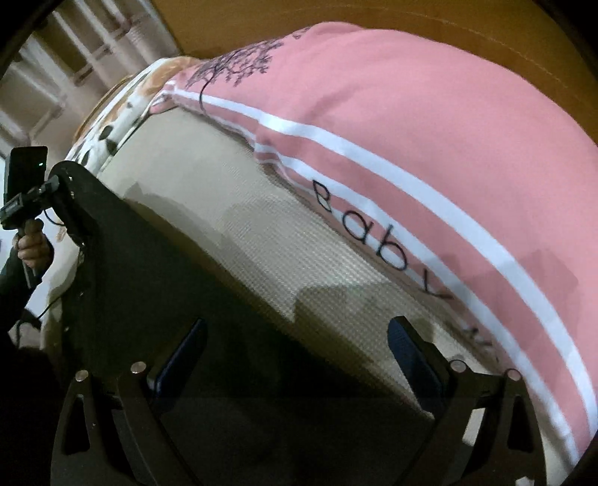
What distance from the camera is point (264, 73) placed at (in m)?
0.127

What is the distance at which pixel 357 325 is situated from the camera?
14.1cm

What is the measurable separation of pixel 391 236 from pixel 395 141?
0.142 feet

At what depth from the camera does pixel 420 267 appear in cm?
9.5

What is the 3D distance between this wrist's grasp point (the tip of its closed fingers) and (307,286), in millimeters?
34

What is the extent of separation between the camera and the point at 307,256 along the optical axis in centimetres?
16.8

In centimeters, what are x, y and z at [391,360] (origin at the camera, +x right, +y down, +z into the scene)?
(5.9, 6.8, 12.6)

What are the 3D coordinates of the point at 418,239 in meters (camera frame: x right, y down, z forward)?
(0.051, -0.006, 0.089)

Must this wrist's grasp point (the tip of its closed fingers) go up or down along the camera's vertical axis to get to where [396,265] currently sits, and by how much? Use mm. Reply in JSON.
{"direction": "up", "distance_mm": 30}

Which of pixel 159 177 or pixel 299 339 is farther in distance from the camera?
pixel 159 177

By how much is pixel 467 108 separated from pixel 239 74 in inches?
7.04

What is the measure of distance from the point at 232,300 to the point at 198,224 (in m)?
0.098

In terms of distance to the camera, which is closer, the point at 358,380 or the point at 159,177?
the point at 358,380

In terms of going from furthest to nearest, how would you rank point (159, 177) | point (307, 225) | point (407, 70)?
point (159, 177), point (307, 225), point (407, 70)

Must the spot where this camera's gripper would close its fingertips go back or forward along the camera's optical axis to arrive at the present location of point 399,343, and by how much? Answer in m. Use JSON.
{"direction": "back", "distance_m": 0.025}

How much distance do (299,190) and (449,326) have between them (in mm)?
139

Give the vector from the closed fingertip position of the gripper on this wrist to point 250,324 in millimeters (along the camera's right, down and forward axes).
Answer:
(-34, 13, 25)

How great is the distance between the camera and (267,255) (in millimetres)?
179

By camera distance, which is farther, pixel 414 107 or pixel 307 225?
pixel 307 225

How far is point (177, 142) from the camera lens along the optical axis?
0.298 metres

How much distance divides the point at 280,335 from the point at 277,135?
0.424 ft

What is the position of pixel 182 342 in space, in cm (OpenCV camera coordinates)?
(-5.3, 4.0, 9.0)

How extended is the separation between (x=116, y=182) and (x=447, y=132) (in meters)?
0.544

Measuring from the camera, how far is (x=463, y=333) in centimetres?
9.6

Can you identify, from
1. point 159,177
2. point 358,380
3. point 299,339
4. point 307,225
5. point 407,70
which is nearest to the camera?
point 407,70

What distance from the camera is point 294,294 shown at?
0.162 m

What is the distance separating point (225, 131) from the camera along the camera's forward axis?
25.5 centimetres
